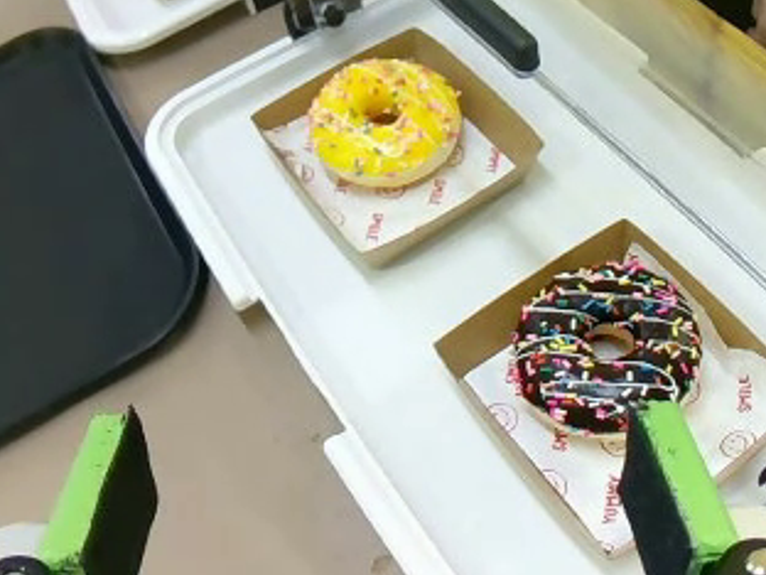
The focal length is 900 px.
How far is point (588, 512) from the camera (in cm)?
40.0
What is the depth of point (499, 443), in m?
0.44
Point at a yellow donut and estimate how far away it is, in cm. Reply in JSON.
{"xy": [384, 116], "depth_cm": 57.4}
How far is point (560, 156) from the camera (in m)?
0.56
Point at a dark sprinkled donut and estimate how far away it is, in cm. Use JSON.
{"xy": [619, 301], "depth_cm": 45.8}
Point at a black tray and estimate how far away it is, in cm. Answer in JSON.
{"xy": [8, 256], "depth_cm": 58.3}
